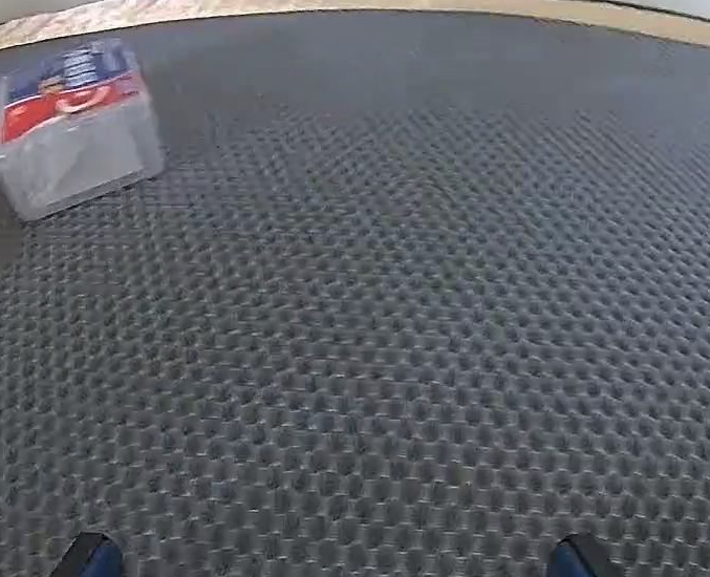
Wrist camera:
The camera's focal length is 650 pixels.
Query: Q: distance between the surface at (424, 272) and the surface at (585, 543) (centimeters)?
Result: Going straight from the surface at (424, 272) to the surface at (585, 543) covers 8.7 cm.
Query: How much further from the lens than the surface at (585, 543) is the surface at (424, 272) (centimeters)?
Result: Depth-wise, the surface at (424, 272) exceeds the surface at (585, 543) by 7.1 cm.
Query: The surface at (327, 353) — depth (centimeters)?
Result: From the viewpoint of this photo, the surface at (327, 353) is 14.9 cm away.
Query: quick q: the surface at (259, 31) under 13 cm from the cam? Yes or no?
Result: no
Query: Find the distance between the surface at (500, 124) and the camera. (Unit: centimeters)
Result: The surface at (500, 124) lies at roughly 22.4 cm from the camera.
